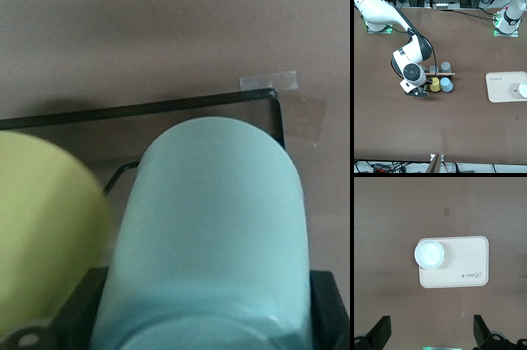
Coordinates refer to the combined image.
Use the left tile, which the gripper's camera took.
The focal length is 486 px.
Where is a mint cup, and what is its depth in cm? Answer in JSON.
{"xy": [205, 239], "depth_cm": 13.4}
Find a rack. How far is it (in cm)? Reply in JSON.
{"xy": [93, 120], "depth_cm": 26.2}
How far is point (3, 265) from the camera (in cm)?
14.0
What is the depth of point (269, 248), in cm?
13.8
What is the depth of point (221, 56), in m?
0.25
